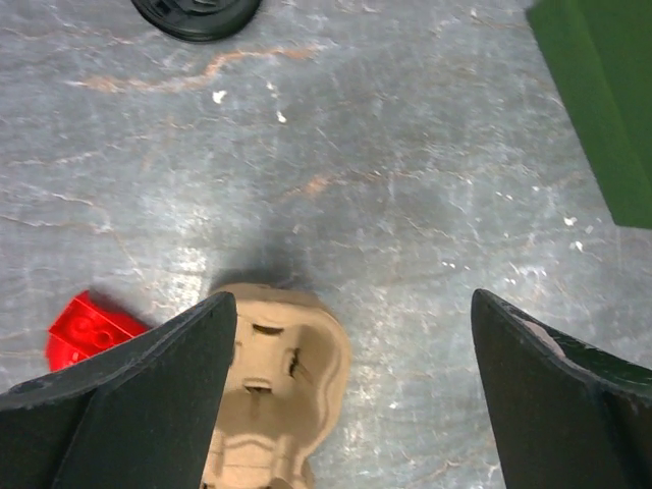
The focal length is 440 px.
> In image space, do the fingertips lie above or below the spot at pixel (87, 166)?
In the photo, the fingertips are below the spot at pixel (87, 166).
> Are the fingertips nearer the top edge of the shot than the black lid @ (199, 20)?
No.
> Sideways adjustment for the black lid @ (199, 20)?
10 centimetres to the left, roughly.
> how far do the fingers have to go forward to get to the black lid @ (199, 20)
About 23 centimetres along the axis.
